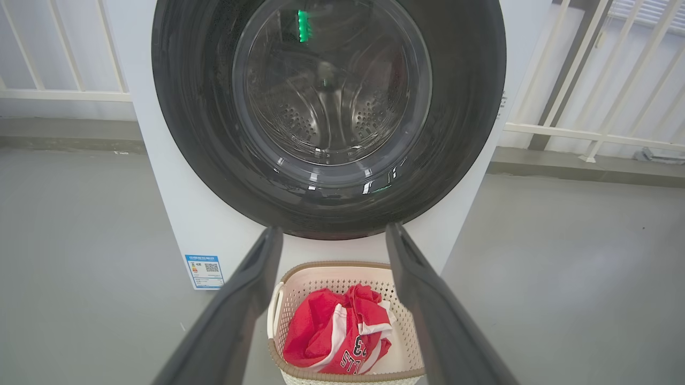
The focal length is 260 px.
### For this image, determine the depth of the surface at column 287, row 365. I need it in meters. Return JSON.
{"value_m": 0.427}

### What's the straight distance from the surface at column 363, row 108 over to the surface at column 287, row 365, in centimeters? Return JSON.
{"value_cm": 46.5}

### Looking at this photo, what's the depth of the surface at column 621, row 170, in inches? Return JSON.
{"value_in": 59.9}

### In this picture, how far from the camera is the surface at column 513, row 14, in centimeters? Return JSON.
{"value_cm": 35.6}

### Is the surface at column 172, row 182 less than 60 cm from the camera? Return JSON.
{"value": true}

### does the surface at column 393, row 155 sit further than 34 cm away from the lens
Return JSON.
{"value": true}

